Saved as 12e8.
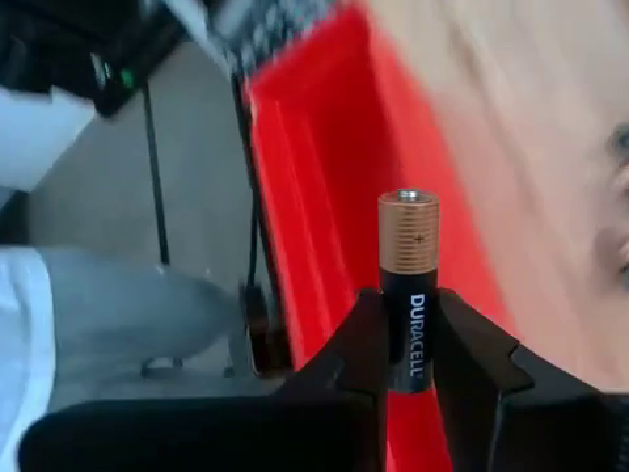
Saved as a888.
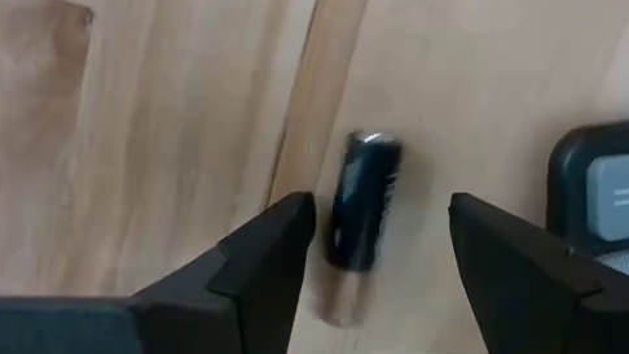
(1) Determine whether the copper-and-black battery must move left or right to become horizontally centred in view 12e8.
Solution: left
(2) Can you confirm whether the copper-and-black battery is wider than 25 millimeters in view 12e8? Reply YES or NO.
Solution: NO
